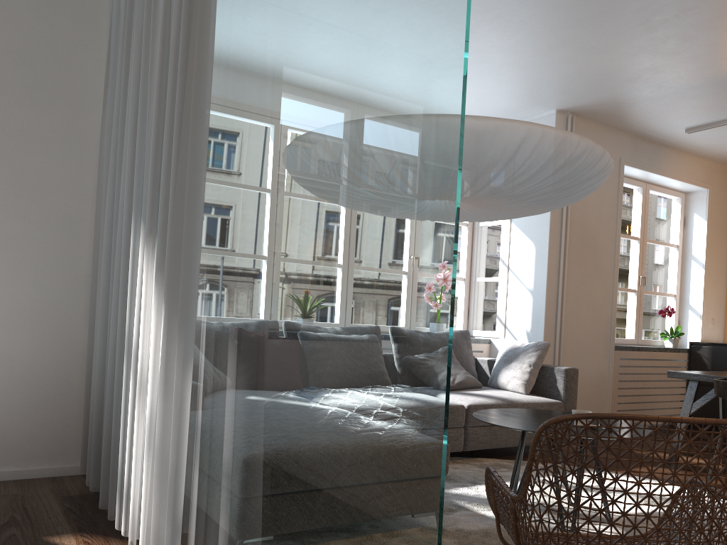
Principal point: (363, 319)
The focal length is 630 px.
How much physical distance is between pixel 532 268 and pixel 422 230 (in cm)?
457

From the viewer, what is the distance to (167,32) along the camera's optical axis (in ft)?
7.43

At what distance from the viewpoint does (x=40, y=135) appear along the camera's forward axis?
128 inches

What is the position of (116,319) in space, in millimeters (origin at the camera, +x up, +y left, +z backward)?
(0, 1055, -2677)

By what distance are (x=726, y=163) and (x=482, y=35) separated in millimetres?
4026

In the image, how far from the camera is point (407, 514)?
3.60 ft

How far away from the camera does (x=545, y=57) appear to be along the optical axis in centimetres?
431

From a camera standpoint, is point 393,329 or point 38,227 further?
point 38,227

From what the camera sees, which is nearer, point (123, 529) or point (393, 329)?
point (393, 329)

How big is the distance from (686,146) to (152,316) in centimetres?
581

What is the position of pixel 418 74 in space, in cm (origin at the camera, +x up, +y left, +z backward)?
(44, -10, -113)

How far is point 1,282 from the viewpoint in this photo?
3.17m

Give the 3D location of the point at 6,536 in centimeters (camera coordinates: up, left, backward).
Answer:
(-84, 138, -243)

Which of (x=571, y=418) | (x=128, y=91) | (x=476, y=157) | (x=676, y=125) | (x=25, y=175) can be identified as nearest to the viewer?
(x=571, y=418)

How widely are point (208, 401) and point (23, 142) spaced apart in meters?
2.08

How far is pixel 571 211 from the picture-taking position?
5.45 meters

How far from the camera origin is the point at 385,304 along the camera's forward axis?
3.89ft

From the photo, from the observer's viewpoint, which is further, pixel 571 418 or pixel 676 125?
pixel 676 125

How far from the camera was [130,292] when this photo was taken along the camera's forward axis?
7.99 feet

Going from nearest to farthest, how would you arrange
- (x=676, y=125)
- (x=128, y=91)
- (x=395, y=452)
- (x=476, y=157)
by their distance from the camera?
(x=395, y=452)
(x=476, y=157)
(x=128, y=91)
(x=676, y=125)

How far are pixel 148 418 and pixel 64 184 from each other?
1.80 meters

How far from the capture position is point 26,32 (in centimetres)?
319

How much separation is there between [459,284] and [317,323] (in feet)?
106
